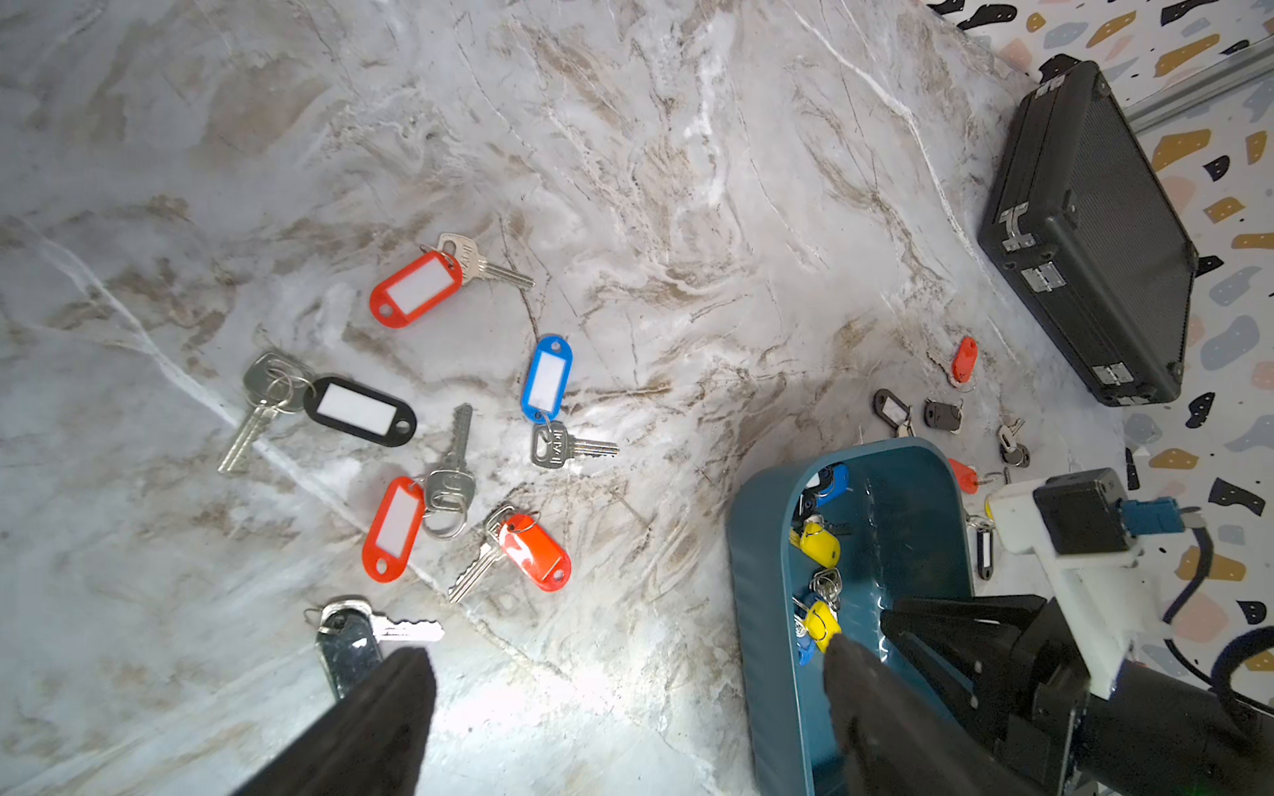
Question: closer to camera: the red-tagged key at (426,283) or the red tag at (966,357)?
Answer: the red-tagged key

Question: Which is the closer of the two, the black-tagged key at (352,407) or the blue tag at (551,360)?
Answer: the black-tagged key

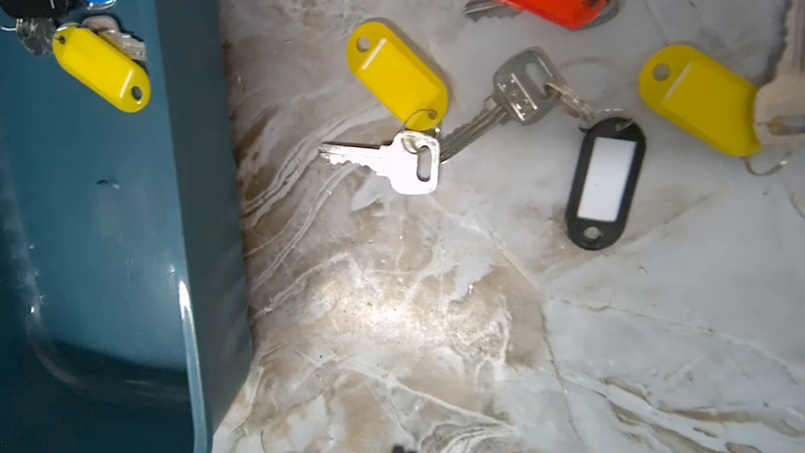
Question: closer to camera: the yellow-tagged key at (690,88) or the yellow tag at (86,54)?
Answer: the yellow-tagged key

